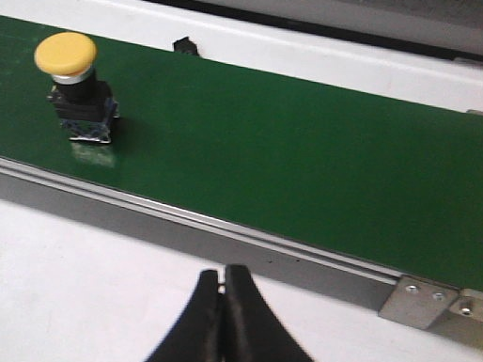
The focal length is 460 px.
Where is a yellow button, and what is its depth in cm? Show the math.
Pixel: (66, 54)
Edge pixels: (35, 54), (96, 54)
Apparent size = 96 − 35 = 61 px
Actual size ≈ 3.6 cm
Distance from the camera = focal length × actual size / apparent size = 460 × 3.6 / 61 = 27.1 cm
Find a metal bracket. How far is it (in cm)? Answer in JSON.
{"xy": [416, 301], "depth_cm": 29.8}
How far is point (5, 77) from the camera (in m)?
0.390
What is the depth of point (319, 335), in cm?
32.8
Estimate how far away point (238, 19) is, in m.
0.547
